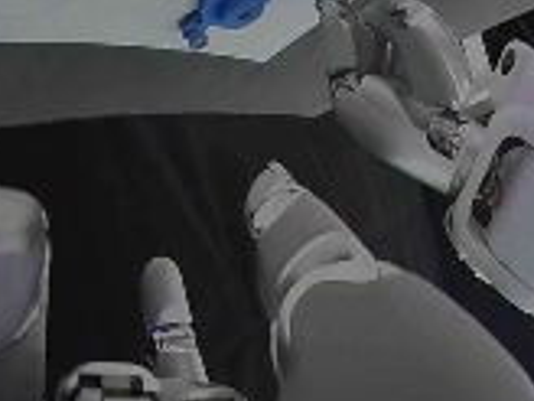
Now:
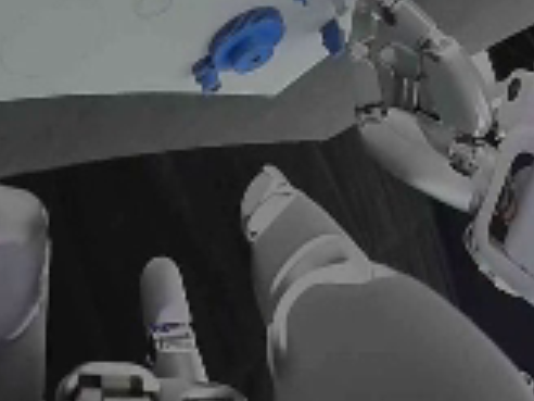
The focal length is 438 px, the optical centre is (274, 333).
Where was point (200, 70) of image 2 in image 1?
[187, 24]
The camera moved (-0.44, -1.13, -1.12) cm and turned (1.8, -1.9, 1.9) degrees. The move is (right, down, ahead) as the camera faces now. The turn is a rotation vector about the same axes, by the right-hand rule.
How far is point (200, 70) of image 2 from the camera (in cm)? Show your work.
Same point in image 1: (187, 24)
Lens distortion: too large to triangulate
Depth by eye: about 31.7 cm
